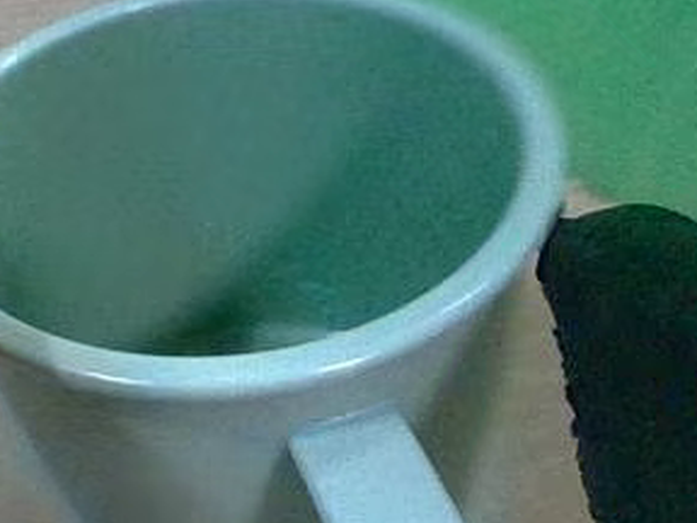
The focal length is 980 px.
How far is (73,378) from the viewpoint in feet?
0.32

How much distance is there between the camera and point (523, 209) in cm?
11.5

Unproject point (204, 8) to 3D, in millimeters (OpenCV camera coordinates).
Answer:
(-23, -40, 152)

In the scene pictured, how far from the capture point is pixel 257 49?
6.20 inches

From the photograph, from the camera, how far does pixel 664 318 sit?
85 millimetres

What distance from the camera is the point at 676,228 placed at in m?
0.09

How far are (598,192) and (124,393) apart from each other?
188 mm

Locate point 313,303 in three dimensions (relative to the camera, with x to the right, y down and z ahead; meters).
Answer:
(-0.007, 0.008, 0.181)

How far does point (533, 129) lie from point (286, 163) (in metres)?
0.06

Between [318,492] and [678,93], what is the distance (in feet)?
0.56

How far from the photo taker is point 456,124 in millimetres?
145

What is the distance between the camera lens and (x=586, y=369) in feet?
0.32

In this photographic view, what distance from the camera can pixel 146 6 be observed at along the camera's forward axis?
14.9cm

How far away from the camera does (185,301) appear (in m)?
0.18

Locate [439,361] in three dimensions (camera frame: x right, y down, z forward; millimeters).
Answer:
(9, 10, 106)

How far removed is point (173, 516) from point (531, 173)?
59 mm

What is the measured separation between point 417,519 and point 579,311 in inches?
0.99

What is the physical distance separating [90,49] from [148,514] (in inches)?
2.86
